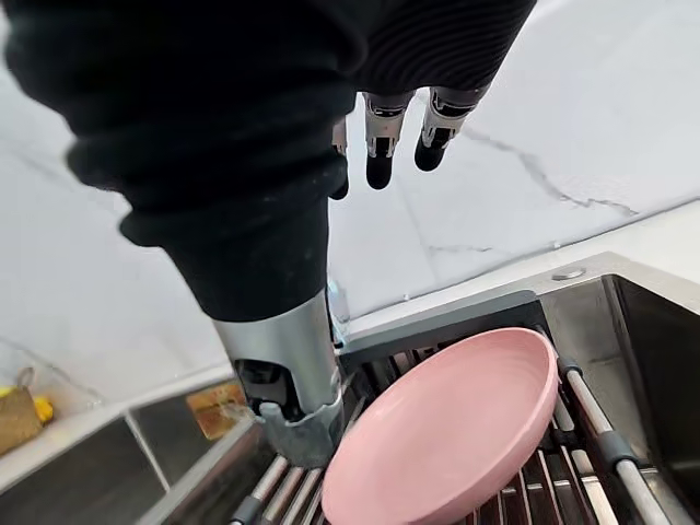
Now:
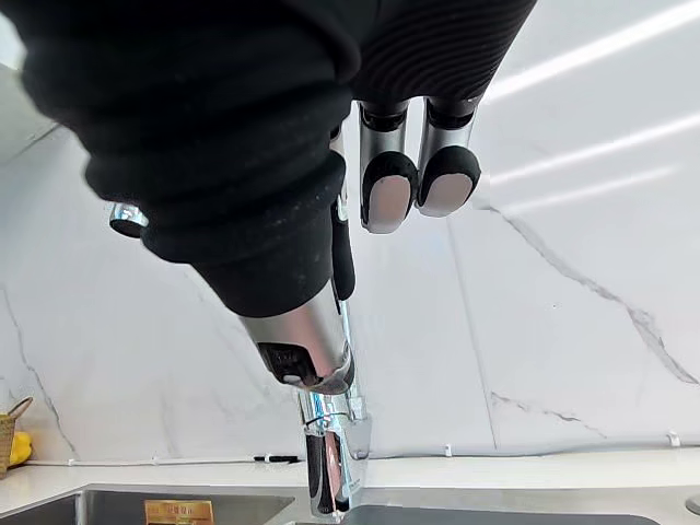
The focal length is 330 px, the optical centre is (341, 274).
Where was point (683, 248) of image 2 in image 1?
[559, 94]
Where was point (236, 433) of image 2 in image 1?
hidden
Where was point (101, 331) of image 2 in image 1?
[72, 290]
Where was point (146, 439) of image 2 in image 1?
[159, 364]
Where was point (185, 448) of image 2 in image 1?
[198, 359]
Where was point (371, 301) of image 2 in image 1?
hidden
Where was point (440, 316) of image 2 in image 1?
[381, 196]
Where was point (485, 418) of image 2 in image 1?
[427, 266]
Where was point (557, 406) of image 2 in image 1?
[475, 242]
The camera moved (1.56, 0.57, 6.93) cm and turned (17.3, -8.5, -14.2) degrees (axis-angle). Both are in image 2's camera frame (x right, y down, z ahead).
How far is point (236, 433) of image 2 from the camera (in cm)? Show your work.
Match in image 1: hidden, so can't triangulate
Depth by eye: about 51.0 cm
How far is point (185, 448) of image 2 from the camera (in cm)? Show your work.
Match in image 1: (198, 359)
Lens distortion: small
Corrected for the turn = (198, 359) rotated by (-17.3, 8.5, 14.2) degrees = (211, 432)
Disparity in x = 211 - 185 = 26 px
Pixels from centre = 211 - 341 = -130 px
Depth = (focal length * move right - pixels from centre * move ahead) / disparity = (330 * 1.56 - (-130) * 6.93) / 26 = (514.8 - (-900.9)) / 26 = 1415.7 / 26 = 54.5 cm
